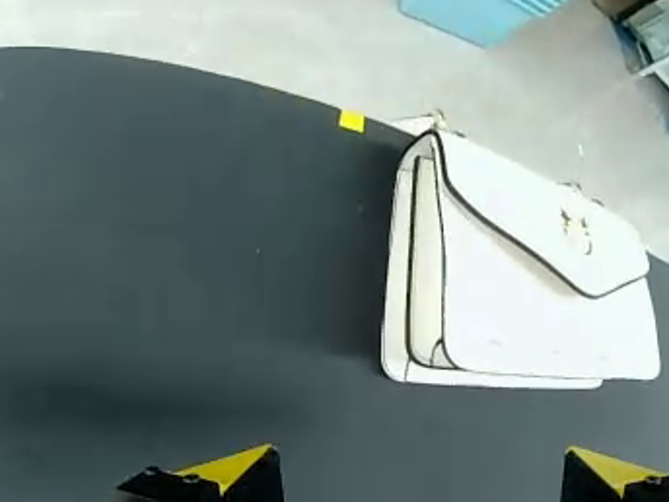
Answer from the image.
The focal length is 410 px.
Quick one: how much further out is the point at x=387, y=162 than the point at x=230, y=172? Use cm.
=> 3.6 cm.
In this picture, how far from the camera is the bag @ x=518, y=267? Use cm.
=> 19.0 cm.
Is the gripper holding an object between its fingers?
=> No, there is nothing held between the gripper's fingers.
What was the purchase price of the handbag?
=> The purchase price of the handbag cannot be determined from the photo.
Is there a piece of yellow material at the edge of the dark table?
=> Yes, a small yellow piece is at the table's edge.
